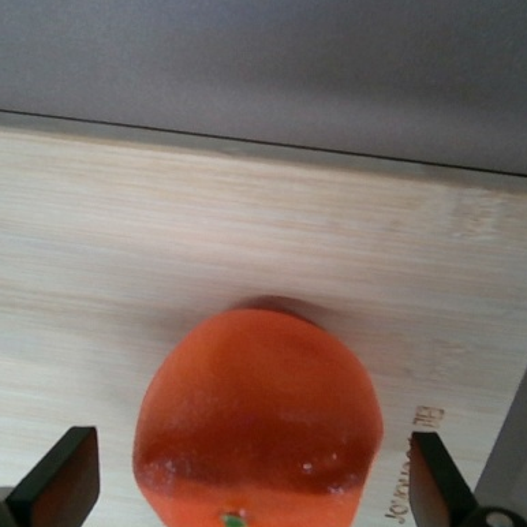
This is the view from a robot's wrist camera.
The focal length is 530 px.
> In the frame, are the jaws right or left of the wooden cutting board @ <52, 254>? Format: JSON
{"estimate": "right"}
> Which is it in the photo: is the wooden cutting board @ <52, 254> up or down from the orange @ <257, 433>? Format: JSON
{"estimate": "up"}
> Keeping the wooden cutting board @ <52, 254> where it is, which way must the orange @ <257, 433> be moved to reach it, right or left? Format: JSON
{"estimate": "left"}
